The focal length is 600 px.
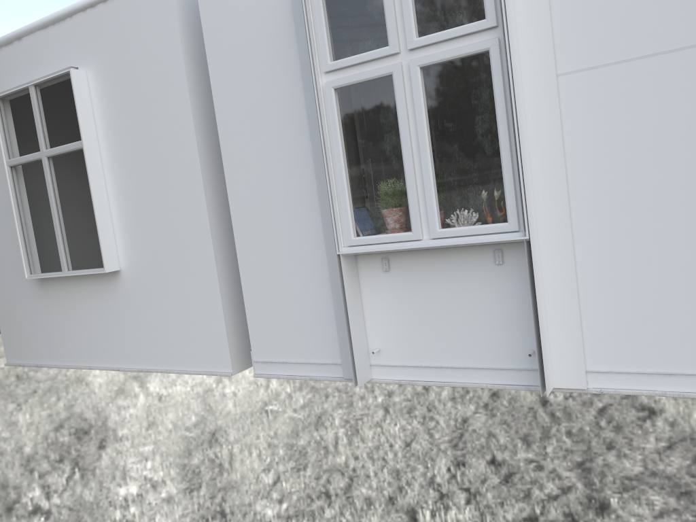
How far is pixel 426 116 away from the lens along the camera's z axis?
10.2 ft

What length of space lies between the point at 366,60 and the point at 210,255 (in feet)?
5.79

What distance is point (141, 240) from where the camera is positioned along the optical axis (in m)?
4.50

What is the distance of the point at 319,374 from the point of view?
386 centimetres

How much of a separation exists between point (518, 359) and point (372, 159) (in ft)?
4.37

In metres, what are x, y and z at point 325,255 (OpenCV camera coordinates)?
(-0.14, -0.02, 3.69)

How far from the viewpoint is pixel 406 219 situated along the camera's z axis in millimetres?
3261

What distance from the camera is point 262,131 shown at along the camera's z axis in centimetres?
379

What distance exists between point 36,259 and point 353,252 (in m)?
3.26

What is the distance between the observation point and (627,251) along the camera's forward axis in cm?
283

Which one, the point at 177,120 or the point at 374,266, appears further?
the point at 177,120

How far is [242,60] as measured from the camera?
3.79 metres

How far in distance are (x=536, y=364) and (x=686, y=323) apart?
730mm

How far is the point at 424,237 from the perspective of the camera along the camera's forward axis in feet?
10.6

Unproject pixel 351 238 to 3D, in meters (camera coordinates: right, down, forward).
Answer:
(0.02, -0.12, 3.43)

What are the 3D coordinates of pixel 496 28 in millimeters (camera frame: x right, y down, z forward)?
(708, -1099, 2872)

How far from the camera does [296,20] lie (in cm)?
352

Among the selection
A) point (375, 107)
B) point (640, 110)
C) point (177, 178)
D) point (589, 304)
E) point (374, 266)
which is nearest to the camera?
point (640, 110)

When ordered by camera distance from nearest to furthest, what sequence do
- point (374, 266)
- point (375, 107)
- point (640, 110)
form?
point (640, 110)
point (375, 107)
point (374, 266)

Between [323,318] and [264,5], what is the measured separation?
6.38 ft

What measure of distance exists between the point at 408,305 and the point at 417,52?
1376 mm

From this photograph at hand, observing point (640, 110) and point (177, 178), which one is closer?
point (640, 110)

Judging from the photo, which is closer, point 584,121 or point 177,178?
point 584,121
